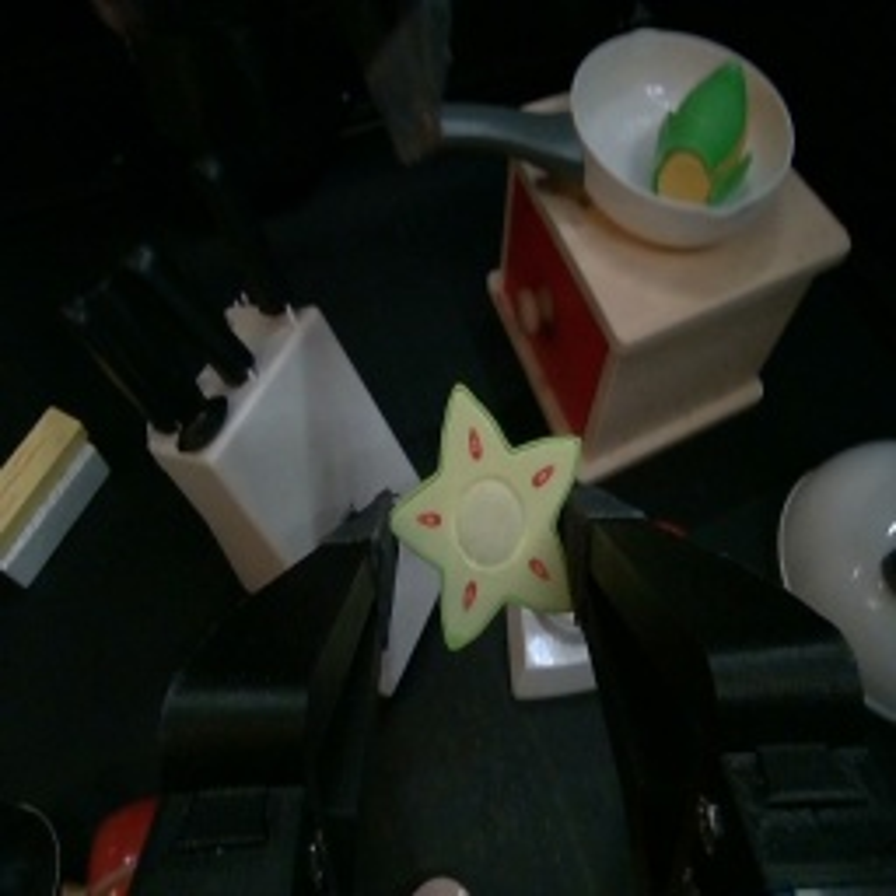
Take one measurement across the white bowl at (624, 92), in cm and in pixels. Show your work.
Actual span ≈ 14.3 cm
Opposite edges: (594, 54), (755, 214)
Apparent span = √((755 - 594)² + (214 - 54)²) = 227 px
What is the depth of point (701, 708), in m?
0.075
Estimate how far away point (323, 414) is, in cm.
30.5
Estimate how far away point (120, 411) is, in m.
0.439
